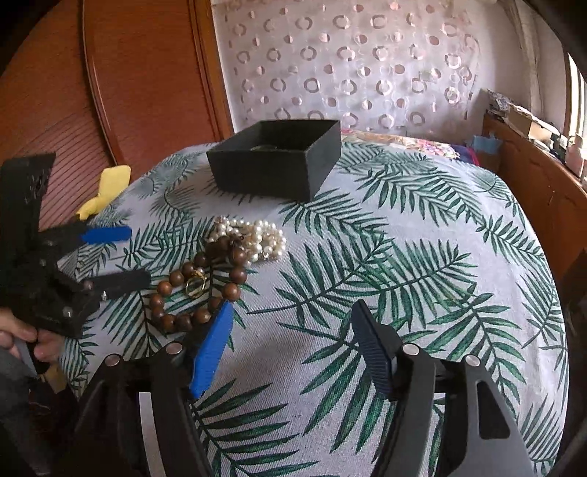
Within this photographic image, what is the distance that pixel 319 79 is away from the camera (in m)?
1.57

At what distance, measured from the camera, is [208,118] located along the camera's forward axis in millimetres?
1152

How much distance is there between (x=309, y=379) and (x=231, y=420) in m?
0.05

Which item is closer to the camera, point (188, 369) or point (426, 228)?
point (188, 369)

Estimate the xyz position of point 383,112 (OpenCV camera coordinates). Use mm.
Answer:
(797, -1177, 1604)

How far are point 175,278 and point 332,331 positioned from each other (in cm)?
12.7

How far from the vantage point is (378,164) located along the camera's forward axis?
277 millimetres

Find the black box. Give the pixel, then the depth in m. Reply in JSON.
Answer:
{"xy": [275, 161], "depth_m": 0.207}

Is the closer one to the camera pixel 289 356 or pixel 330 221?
pixel 289 356

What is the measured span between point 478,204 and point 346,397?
24.9cm

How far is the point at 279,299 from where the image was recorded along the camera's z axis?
0.15 metres

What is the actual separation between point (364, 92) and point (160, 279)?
6.752ft

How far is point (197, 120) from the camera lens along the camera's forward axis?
3.531ft

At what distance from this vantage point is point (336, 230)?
0.638ft

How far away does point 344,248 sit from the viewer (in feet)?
0.59

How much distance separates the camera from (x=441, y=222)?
18.4 cm

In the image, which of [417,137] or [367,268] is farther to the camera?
[417,137]

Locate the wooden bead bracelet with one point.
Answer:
[197, 289]

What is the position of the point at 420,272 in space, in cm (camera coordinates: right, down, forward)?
(9.7, 1.9, 15.1)
